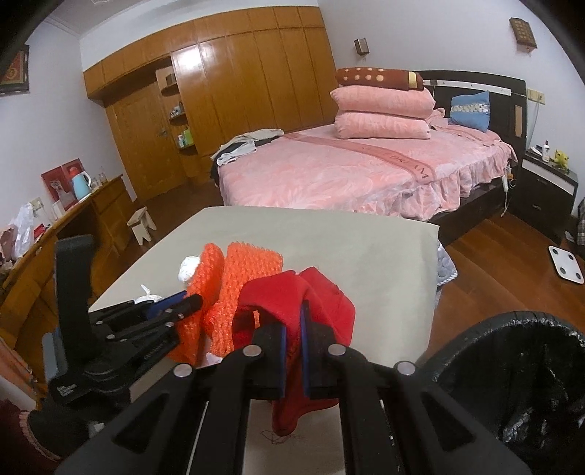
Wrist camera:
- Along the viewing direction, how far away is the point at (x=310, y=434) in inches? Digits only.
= 5.6
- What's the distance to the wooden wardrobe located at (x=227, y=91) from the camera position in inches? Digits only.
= 94.3
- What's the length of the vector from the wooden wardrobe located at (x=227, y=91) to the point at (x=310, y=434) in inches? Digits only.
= 131.3
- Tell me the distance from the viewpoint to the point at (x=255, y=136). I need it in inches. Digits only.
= 67.0
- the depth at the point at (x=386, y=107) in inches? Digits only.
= 39.7
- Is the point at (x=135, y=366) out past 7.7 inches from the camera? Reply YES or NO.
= NO
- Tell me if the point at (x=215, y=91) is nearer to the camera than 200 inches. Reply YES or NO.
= YES
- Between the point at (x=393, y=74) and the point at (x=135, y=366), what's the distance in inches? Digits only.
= 58.5
